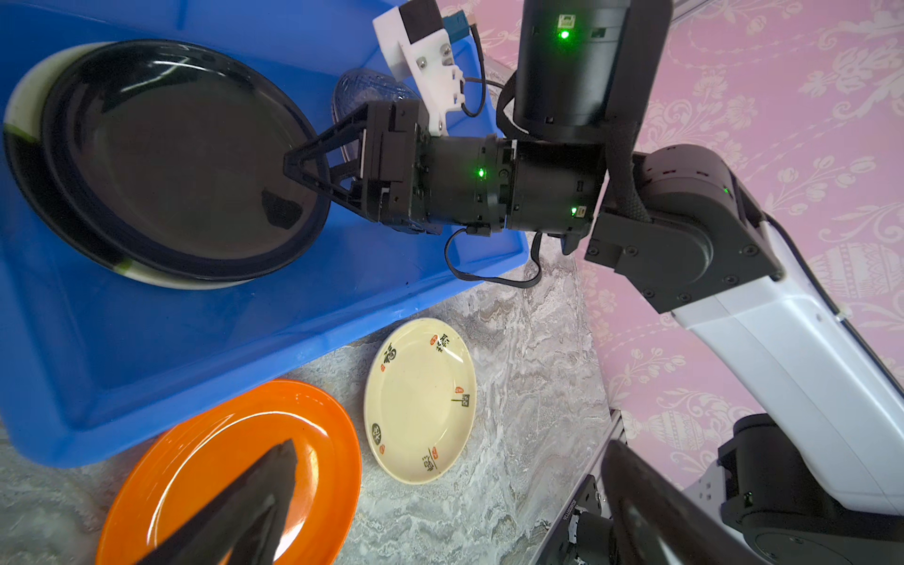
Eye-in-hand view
Would nudging the camera rightward bring the blue plastic bin at (120, 354) closer to the middle of the view? no
Where should a robot be, left or right of the blue plastic bin at (120, 354), to pull it away from the side edge of the picture it's nearest? right
